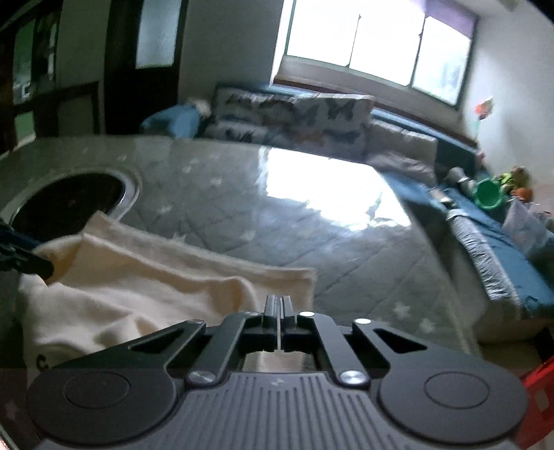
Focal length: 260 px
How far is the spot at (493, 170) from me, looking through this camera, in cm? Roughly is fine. Around 163 centimeters
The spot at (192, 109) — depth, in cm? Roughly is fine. Around 144 centimeters
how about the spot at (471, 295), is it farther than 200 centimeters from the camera Nope
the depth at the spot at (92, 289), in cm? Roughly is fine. Around 19 centimeters
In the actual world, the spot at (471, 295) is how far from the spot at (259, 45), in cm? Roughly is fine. Around 219 centimeters
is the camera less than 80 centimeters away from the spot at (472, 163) Nope
